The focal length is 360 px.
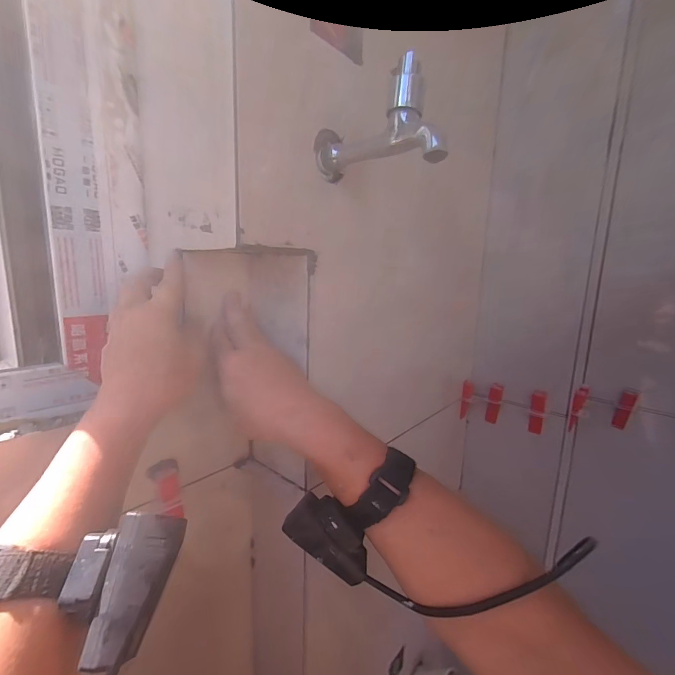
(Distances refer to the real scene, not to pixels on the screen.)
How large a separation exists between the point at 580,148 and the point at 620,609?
53.53 inches

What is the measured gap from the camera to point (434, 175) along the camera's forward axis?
2.236ft

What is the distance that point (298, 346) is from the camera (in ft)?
1.18

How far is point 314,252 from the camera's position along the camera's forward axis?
338mm

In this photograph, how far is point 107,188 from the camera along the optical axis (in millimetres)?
352

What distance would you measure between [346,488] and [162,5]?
47.7cm

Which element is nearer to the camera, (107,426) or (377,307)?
(107,426)

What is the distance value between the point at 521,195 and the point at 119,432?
677 millimetres

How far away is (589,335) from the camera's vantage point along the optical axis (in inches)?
25.25

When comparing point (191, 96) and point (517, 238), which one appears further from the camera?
point (517, 238)

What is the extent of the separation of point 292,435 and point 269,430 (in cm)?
2.0

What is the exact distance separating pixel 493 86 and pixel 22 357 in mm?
745

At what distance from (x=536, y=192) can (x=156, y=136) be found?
1.872 ft

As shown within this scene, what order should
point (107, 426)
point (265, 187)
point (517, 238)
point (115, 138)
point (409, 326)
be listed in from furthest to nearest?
point (409, 326)
point (517, 238)
point (115, 138)
point (265, 187)
point (107, 426)

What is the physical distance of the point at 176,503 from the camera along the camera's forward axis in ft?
1.22

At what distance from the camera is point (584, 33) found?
19.08 inches

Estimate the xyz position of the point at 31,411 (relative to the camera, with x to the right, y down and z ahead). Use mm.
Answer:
(-281, 68, 331)

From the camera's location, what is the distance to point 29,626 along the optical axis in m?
0.17

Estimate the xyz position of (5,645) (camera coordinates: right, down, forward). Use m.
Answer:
(-0.152, 0.141, 0.165)

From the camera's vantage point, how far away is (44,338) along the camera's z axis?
14.75 inches

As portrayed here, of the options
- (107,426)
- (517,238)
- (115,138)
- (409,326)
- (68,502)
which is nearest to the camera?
(68,502)

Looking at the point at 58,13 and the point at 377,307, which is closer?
the point at 58,13

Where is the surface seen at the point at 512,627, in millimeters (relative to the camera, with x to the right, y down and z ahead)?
(108, 178, 221)
